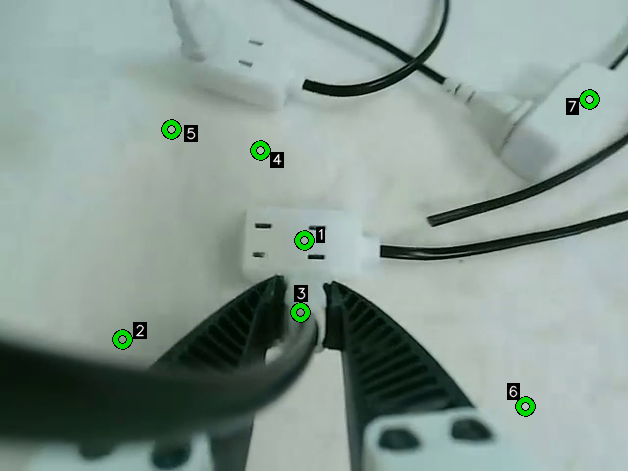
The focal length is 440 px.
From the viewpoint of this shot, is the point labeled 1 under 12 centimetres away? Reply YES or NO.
NO.
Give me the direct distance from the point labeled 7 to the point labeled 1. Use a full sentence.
From the point labeled 7 to the point labeled 1 it is 13.5 centimetres.
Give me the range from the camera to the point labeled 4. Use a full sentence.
From the viewpoint of this photo, the point labeled 4 is 21.0 centimetres away.
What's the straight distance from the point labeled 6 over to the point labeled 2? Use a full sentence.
The 3D distance between the point labeled 6 and the point labeled 2 comes to 16.7 centimetres.
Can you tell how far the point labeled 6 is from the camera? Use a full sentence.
From the look of it, the point labeled 6 is 17.6 centimetres from the camera.
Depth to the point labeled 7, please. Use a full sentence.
The distance between the lens and the point labeled 7 is 18.8 centimetres.
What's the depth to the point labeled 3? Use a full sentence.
From where the picture was taken, the point labeled 3 is about 12.9 centimetres away.
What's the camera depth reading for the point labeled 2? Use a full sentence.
Measured from the camera, the point labeled 2 is 18.6 centimetres away.
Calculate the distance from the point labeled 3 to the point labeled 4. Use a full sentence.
Measured in 3D, the distance from the point labeled 3 to the point labeled 4 is 10.5 centimetres.
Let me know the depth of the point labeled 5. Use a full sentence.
The distance from the camera to the point labeled 5 comes out to 21.4 centimetres.
